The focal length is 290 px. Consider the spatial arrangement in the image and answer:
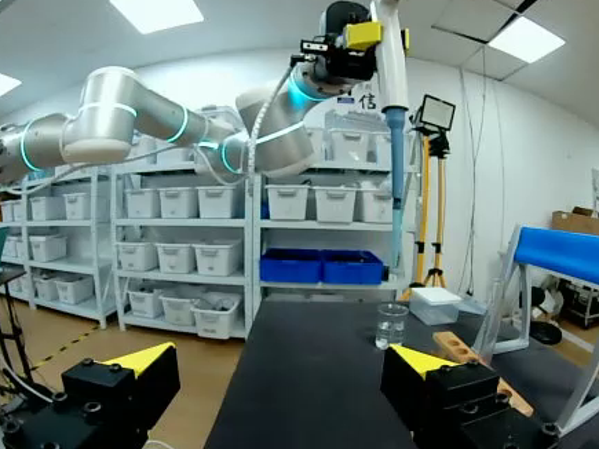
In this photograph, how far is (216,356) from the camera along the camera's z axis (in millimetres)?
1838

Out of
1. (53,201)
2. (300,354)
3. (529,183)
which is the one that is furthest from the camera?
(529,183)

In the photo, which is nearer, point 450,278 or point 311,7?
point 311,7

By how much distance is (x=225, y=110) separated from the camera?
6.484 feet

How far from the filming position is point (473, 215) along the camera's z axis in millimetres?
2431

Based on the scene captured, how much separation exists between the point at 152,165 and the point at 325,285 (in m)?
1.579

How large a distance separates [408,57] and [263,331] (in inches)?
115.02

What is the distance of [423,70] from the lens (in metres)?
2.452

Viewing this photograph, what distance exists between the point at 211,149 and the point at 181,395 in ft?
4.476

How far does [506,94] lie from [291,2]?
2505mm

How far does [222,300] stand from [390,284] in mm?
1286

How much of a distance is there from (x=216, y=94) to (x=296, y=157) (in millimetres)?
2441

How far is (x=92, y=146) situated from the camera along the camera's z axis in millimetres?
401

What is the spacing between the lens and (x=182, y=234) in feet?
8.213

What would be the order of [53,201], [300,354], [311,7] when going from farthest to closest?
[53,201]
[311,7]
[300,354]

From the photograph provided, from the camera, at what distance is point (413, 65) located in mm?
2452

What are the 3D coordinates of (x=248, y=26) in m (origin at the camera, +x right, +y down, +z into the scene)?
(-0.414, -1.751, 2.103)

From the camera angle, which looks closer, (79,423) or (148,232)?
(79,423)

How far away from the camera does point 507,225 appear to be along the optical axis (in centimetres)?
248.3

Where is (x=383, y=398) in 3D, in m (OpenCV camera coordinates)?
(0.133, 0.262, 0.373)

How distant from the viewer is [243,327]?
204.9cm

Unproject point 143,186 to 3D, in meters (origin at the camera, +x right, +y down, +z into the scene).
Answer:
(-1.479, -0.386, 2.488)

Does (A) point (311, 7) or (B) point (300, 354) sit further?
(A) point (311, 7)
